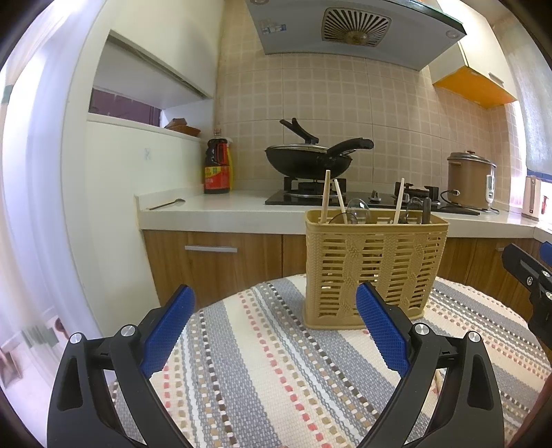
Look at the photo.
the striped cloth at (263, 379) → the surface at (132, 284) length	47.0 centimetres
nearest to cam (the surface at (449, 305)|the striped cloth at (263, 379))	the striped cloth at (263, 379)
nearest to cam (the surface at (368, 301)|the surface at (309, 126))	the surface at (368, 301)
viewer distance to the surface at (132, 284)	46.6 centimetres
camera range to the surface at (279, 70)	86.7 centimetres
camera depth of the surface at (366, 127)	89.9 centimetres
